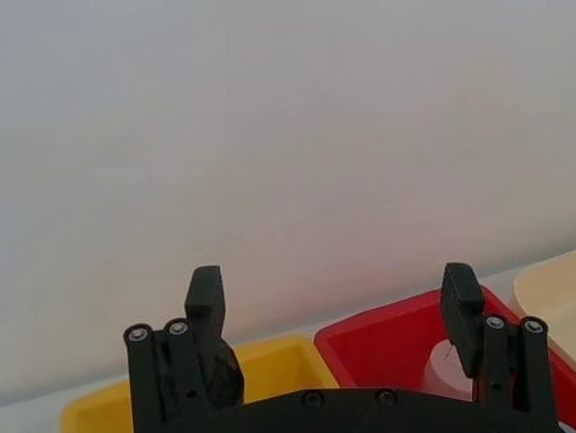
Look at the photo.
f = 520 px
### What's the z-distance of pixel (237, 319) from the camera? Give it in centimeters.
about 46.5 cm

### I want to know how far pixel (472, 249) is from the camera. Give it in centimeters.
about 56.1 cm

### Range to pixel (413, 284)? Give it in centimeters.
about 55.0 cm

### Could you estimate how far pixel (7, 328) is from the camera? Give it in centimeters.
about 39.1 cm

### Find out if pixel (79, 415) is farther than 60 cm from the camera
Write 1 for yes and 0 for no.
0

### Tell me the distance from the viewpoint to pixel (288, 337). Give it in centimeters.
about 40.6 cm

